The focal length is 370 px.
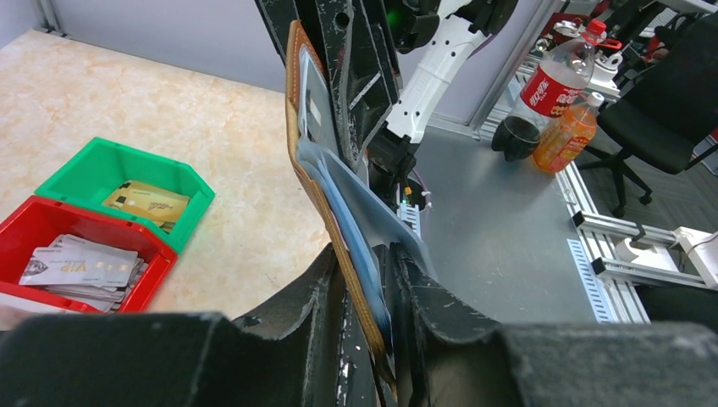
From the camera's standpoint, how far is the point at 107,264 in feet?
1.54

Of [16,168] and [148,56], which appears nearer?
[16,168]

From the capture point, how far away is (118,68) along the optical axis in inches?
29.70

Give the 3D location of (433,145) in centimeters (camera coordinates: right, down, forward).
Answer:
(16.4, -13.8, 87.1)

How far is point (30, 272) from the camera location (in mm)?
439

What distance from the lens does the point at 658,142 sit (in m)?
2.14

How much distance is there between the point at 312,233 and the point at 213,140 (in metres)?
0.27

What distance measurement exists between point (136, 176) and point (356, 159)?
52.0 cm

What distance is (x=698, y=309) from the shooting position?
717 millimetres

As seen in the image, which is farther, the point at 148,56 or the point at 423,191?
the point at 148,56

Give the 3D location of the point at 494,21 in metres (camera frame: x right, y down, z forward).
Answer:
(0.182, -0.256, 0.512)

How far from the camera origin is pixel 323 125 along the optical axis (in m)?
0.17

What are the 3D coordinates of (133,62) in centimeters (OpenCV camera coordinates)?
(-49.9, -30.4, 78.0)

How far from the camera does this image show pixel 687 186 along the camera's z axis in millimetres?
2798

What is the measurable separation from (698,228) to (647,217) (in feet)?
1.42

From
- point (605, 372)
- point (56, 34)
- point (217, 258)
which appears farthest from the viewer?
point (56, 34)

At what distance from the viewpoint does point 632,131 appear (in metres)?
2.15

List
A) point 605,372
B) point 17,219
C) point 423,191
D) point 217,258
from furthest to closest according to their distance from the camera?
point 423,191 > point 217,258 > point 17,219 > point 605,372

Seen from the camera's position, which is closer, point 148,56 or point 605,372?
point 605,372

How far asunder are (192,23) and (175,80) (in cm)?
13.8

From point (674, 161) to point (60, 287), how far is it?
8.784ft

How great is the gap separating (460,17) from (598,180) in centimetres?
243.4

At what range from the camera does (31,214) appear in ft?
1.46
